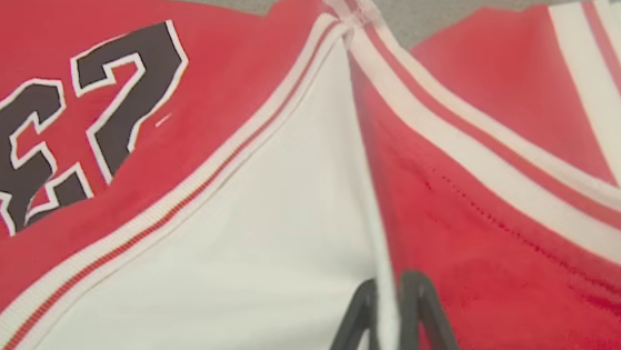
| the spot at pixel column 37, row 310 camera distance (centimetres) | 15.1 |
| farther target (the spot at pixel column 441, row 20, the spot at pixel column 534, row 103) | spot at pixel column 441, row 20 |
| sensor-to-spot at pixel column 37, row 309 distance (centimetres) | 15.2 |
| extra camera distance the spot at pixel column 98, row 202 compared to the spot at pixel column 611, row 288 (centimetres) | 8.0 |
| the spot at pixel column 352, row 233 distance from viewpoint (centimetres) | 12.3 |
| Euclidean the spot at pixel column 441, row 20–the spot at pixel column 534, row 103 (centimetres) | 7.7 |
